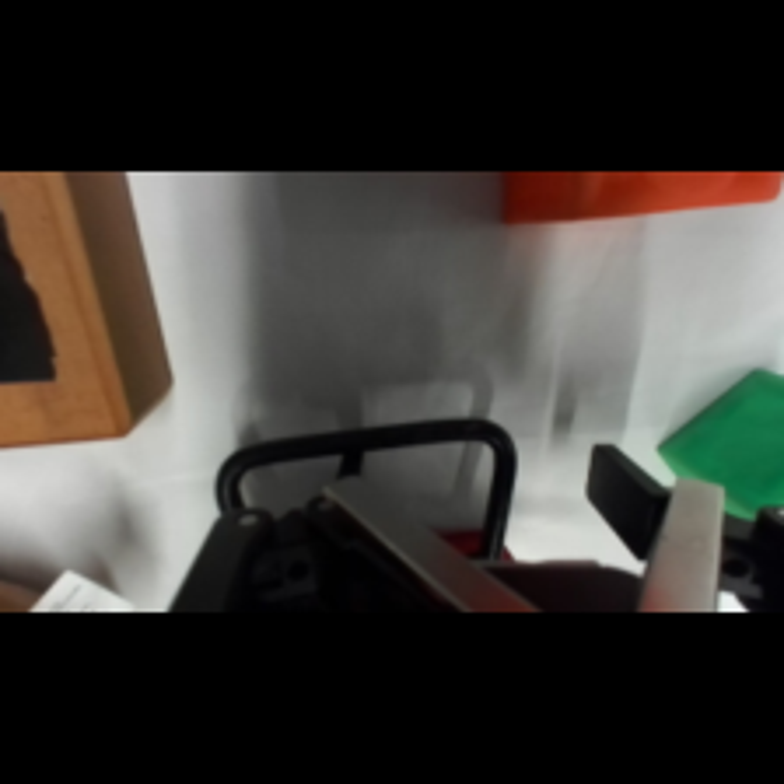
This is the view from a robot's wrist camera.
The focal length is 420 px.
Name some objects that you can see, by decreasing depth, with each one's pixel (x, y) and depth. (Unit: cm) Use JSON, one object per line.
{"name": "green object", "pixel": [736, 446], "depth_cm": 17.1}
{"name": "black wire handle", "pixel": [355, 446], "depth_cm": 15.1}
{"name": "brown cardboard box", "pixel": [82, 344], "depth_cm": 11.8}

